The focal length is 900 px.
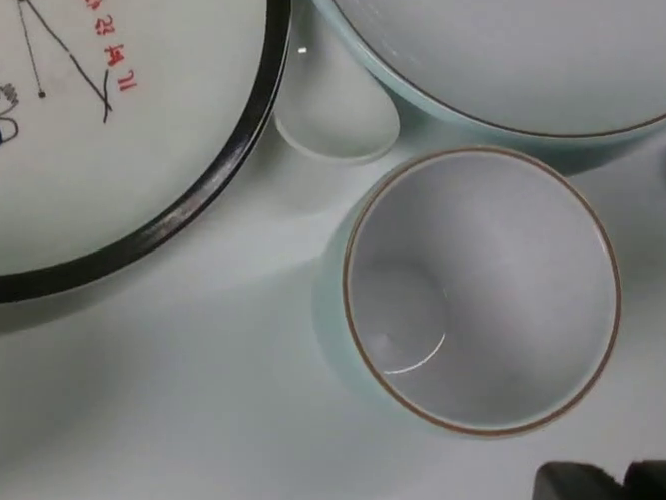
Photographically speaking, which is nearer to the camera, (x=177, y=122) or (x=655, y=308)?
(x=177, y=122)

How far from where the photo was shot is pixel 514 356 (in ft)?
0.871

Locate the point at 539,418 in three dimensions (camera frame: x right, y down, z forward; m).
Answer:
(0.050, 0.041, 0.223)

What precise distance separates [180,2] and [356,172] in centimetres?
7.7

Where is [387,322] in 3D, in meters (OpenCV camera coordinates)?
(0.017, 0.023, 0.293)

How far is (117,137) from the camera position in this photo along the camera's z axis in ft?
0.908

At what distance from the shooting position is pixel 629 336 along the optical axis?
31.4cm

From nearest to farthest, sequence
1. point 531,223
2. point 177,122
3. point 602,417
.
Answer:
point 531,223
point 177,122
point 602,417

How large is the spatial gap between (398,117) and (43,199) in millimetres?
112

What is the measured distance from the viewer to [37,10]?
0.913 feet

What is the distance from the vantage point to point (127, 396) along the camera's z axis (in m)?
0.269

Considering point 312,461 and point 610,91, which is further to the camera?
point 610,91

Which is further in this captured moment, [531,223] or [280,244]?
[280,244]

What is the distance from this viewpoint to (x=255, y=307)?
283 mm

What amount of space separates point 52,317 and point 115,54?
0.275 feet

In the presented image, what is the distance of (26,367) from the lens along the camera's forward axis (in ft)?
0.862

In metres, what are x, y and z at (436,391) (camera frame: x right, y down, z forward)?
(0.032, 0.044, 0.281)

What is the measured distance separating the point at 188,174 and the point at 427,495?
0.125 metres

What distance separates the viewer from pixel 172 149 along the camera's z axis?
27.5 cm

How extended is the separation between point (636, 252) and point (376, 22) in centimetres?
11.9

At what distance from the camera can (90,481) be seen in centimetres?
26.2

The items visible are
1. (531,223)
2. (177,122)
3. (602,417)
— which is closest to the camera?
(531,223)

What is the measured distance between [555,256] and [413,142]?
77mm
